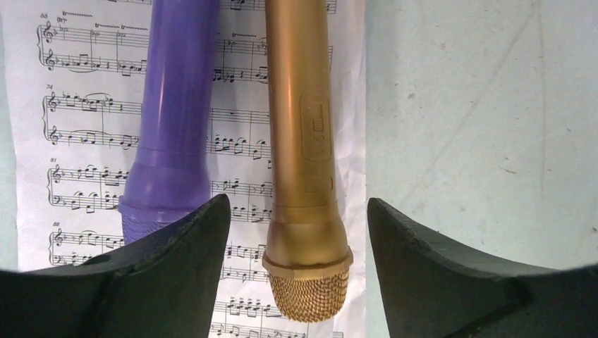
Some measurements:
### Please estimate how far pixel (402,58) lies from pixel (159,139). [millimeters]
about 141 mm

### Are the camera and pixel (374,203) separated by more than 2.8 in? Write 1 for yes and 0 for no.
1

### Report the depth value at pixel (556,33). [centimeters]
about 16.9 cm

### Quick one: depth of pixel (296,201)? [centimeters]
about 15.3 cm

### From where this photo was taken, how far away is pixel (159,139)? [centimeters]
about 15.4 cm

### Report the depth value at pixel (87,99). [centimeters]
about 18.6 cm

